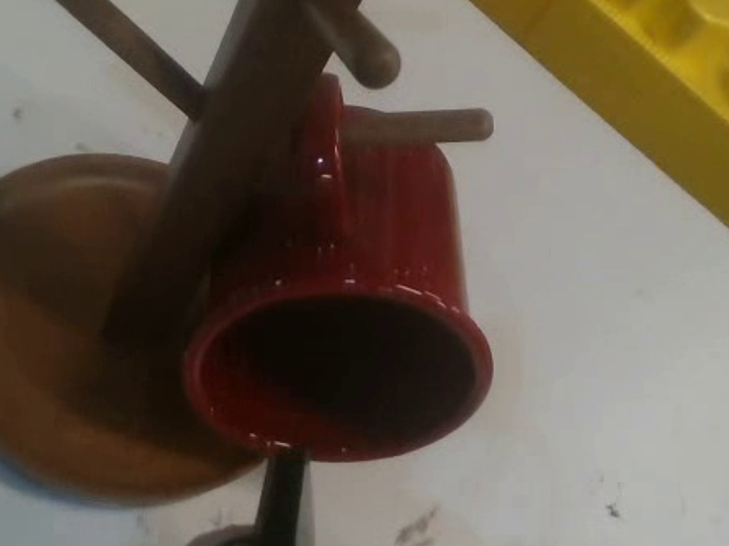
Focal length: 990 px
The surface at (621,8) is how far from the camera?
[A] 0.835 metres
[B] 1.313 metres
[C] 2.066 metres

[A] 0.835 metres

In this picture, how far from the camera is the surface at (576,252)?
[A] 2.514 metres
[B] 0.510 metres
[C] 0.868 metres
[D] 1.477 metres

[B] 0.510 metres

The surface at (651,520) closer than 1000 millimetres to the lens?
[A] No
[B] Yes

[B] Yes

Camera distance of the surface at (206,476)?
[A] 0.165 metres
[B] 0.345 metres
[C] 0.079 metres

[B] 0.345 metres

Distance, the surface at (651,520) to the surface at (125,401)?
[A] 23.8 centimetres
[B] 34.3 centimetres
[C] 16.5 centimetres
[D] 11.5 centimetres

[A] 23.8 centimetres

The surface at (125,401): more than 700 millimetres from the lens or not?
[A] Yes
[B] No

[B] No

